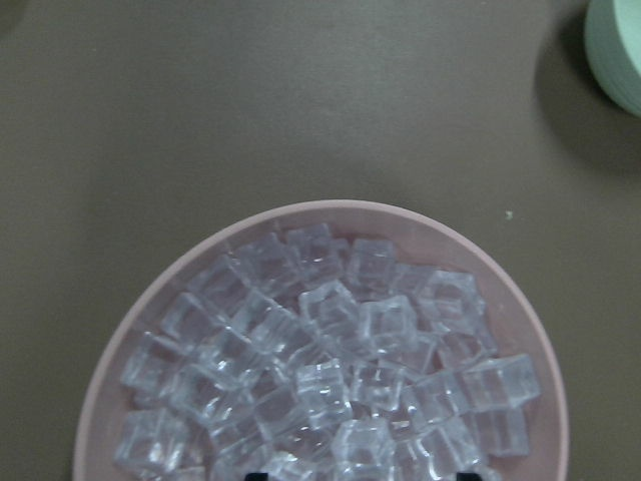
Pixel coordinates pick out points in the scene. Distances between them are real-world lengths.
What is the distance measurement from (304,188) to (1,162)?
0.17 meters

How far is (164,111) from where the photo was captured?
0.28 metres

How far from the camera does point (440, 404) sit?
224 mm

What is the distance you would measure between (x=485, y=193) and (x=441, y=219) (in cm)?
3.7

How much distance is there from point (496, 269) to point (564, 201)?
0.15 metres

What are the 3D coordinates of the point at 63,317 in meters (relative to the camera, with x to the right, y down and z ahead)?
(-0.145, 0.044, 0.260)

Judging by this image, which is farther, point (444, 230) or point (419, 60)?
point (419, 60)

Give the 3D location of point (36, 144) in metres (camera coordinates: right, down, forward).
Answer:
(-0.163, -0.054, 0.264)

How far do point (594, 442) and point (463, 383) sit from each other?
0.524 feet

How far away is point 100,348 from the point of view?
0.860 feet

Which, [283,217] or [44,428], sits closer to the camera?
[283,217]

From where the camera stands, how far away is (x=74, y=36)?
0.27m

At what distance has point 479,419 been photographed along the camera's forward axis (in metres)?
0.22

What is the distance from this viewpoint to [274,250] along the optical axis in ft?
0.67

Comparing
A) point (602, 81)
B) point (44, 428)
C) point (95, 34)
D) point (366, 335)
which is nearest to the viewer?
point (366, 335)

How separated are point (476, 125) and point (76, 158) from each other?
0.25m

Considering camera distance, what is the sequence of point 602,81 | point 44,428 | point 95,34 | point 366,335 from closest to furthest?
point 366,335
point 44,428
point 95,34
point 602,81

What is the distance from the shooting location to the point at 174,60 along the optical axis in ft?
0.92

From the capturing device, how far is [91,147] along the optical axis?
0.27m

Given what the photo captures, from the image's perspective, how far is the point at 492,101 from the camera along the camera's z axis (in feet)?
1.04

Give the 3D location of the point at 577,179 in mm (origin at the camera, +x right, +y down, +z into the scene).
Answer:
(179, -42, 325)

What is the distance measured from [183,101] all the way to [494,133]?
205 millimetres

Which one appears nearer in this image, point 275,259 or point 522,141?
point 275,259
